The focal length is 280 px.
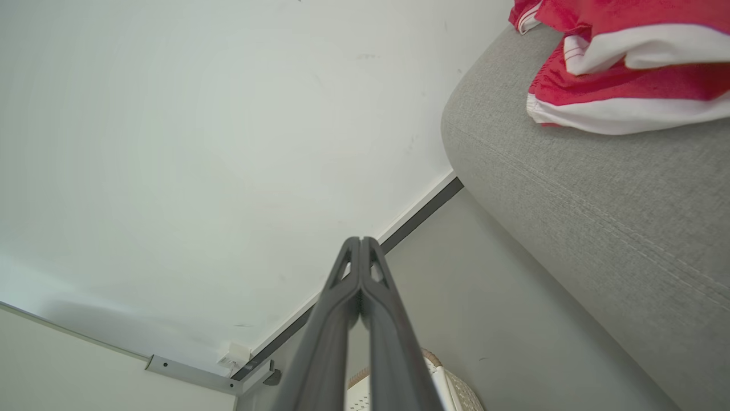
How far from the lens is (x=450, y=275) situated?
2.177 feet

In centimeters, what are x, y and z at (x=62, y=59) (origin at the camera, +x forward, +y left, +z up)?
(50.8, 60.1, 33.5)

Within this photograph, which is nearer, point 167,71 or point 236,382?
point 167,71

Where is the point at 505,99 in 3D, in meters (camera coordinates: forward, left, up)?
(0.297, -0.153, 0.139)

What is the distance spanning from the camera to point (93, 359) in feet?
2.35

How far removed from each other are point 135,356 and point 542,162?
43.20 inches

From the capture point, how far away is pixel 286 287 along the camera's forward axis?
916 mm

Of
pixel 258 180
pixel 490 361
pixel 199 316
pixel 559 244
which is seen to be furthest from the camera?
pixel 199 316

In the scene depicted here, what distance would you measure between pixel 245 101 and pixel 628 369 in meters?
0.81

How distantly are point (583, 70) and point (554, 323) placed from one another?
1.343 feet

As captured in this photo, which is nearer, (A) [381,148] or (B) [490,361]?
(B) [490,361]

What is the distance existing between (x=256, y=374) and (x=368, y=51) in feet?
3.31

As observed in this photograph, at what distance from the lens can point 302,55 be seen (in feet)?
1.87

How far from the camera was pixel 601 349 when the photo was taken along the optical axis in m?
0.38

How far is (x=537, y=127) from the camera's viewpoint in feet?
0.81

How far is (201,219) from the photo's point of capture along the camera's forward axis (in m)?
0.74

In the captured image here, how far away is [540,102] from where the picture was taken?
216mm

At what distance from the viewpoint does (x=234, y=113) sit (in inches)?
24.18

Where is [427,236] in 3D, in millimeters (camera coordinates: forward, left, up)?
(796, -180, -25)

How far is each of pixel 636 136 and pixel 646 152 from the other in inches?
0.55

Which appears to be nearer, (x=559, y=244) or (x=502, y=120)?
(x=559, y=244)

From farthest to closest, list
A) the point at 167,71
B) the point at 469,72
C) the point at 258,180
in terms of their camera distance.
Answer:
the point at 258,180 > the point at 167,71 > the point at 469,72

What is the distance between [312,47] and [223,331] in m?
0.95
